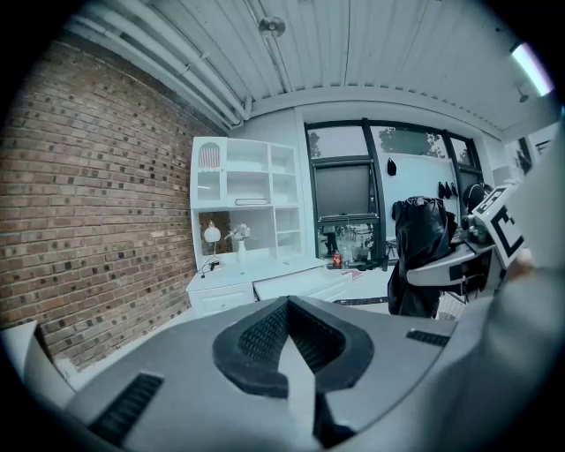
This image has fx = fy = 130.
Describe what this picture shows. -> A fisheye view over a grey gripper shows a room with a brick wall, a white shelving unit and desk, dark-framed windows, and a black garment draped over a chair on the right.
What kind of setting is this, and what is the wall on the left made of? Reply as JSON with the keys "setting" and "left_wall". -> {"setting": "indoor room", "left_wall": "brick"}
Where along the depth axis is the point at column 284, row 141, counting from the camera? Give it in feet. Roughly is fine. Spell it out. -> Five feet
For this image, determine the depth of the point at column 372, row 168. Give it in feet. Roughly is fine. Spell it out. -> Five feet
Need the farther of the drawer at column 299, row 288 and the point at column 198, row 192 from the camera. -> The point at column 198, row 192
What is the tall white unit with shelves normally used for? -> Storing and displaying things
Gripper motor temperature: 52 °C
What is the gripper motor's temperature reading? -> The gripper motor temperature reads 52 °C.
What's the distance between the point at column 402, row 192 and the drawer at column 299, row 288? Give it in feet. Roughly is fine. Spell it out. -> Six feet
